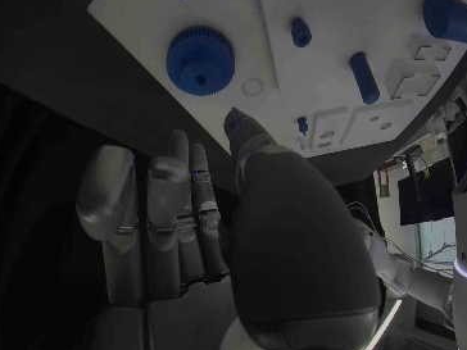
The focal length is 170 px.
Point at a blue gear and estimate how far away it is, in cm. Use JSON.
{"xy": [200, 59], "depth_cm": 12.0}
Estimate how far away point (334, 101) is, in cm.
20.2
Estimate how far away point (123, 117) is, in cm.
19.9
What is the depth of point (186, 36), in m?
0.110
